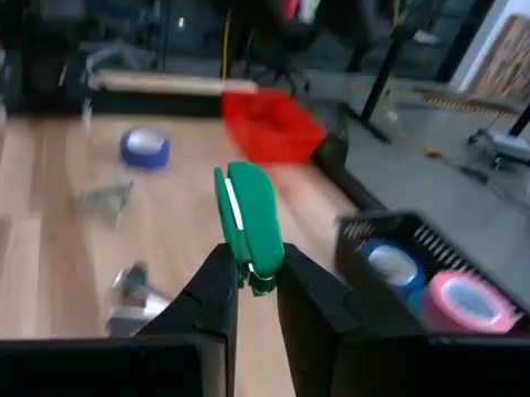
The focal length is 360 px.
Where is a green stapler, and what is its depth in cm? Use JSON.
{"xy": [249, 223], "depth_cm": 10.2}
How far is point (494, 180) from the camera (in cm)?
283.1
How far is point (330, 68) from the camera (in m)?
4.709
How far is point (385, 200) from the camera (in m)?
2.249
